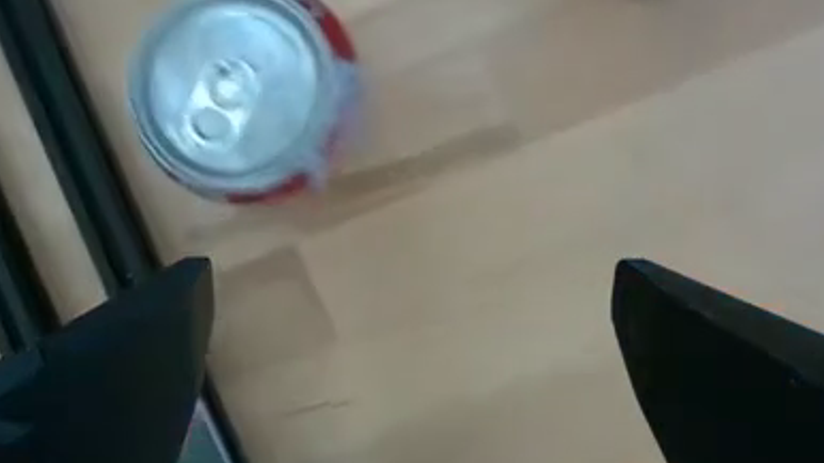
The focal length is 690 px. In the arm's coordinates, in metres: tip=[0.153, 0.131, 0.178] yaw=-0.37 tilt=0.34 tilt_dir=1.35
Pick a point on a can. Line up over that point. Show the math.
Can: pixel (244, 82)
Where the gripper would land: (396, 203)
Error right in the picture ≈ -0.040 m
Error up in the picture ≈ 0.039 m
Picture right, in the arm's axes = (cos(yaw), sin(yaw)) = (cos(-0.37), sin(-0.37)) = (0.932, -0.362)
Picture up, in the arm's axes = (-sin(yaw), cos(yaw)) = (0.362, 0.932)
Move = error right * picture right + error up * picture up = -0.040 * (0.932, -0.362) + 0.039 * (0.362, 0.932) = (-0.023, 0.051) m
Goal = tip + move = (0.153, 0.131) + (-0.023, 0.051) = (0.130, 0.182) m
Distance to move = sqrt((-0.023)^2 + 0.051^2) = 0.056 m
Lined up before moving (within 0.02 m)? 0.056 >= 0.02, so no
